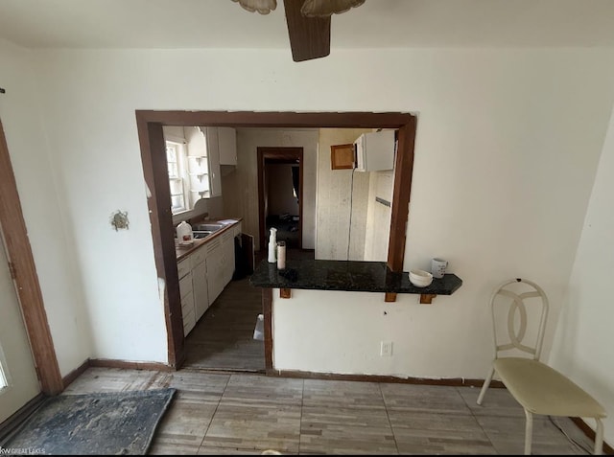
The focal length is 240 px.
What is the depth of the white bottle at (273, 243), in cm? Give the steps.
Endpoints: (272, 227), (272, 263)
Actual size ≈ 27.7 cm
Apparent size = 263 - 227 = 36 px
Depth = focal length × actual size / apparent size = 240 × 27.7 / 36 = 184.7 cm
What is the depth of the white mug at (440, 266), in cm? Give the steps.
Endpoints: (439, 257), (439, 278)
Actual size ≈ 13.7 cm
Apparent size = 278 - 257 = 21 px
Depth = focal length × actual size / apparent size = 240 × 13.7 / 21 = 156.6 cm
